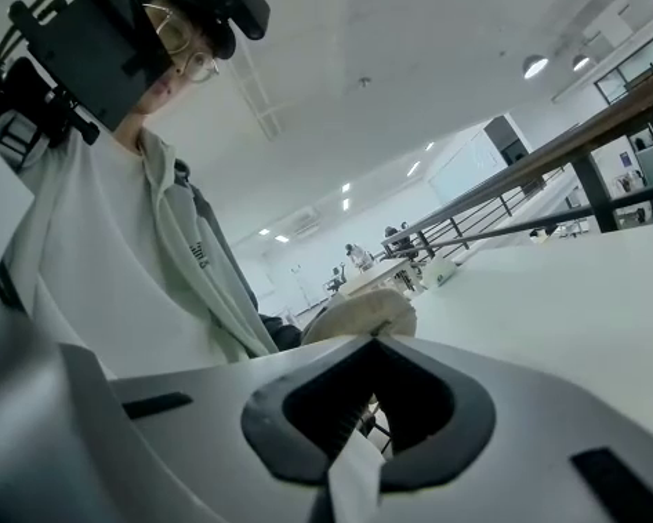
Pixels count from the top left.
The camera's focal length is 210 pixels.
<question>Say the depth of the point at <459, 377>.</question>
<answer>0.06 metres</answer>
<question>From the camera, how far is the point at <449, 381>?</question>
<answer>0.06 metres</answer>
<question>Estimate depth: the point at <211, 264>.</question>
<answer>0.30 metres</answer>
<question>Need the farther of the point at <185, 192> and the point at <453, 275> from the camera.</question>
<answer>the point at <453, 275></answer>
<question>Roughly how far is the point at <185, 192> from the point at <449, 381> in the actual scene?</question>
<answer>0.38 metres</answer>
